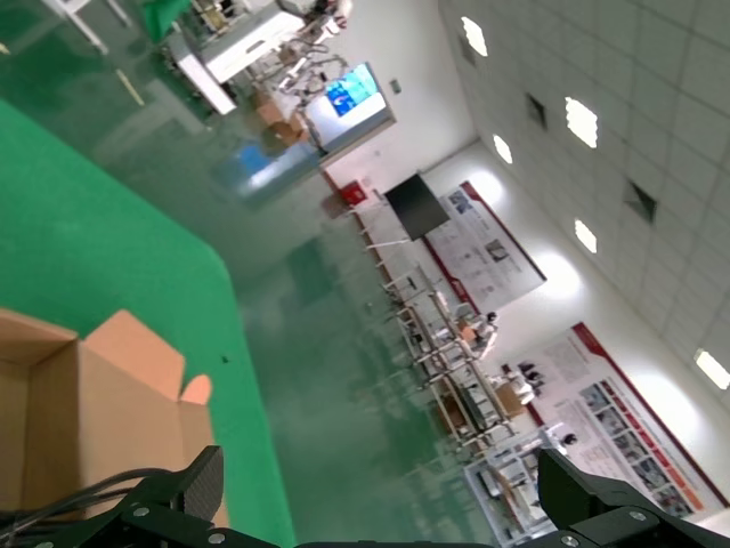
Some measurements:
closest to cam between the spot at pixel (436, 26) and the spot at pixel (517, 46)? Tell me briefly.
The spot at pixel (517, 46) is the nearer one.
Camera distance of the spot at pixel (687, 228)? Tell me briefly.
4.01 meters, roughly.
By how much does the camera's distance to the spot at pixel (430, 352) exceed its distance to the spot at pixel (634, 104)? Tell me briefly.
Roughly 1.53 meters.
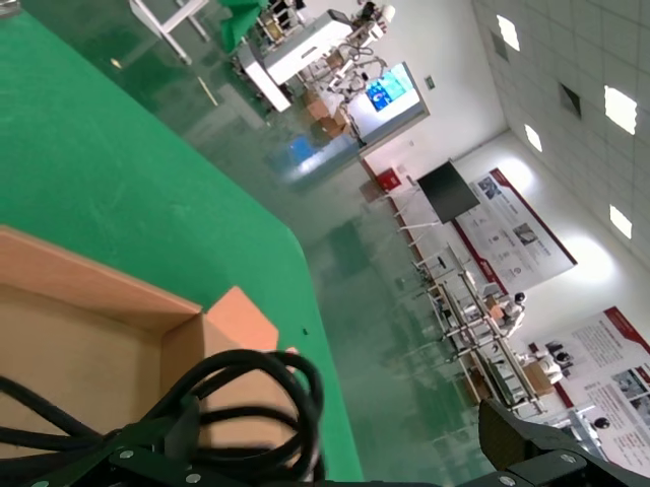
closest to cam between the spot at pixel (407, 151) and the spot at pixel (13, 145)? Tell me briefly.
The spot at pixel (13, 145) is the nearer one.
Camera distance of the spot at pixel (321, 213)? Tell me briefly.
4.01 meters, roughly.
By how much does the camera's distance to the spot at pixel (590, 136) exceed its distance to the spot at pixel (53, 353)? Tell me briefly.
Roughly 4.54 meters.
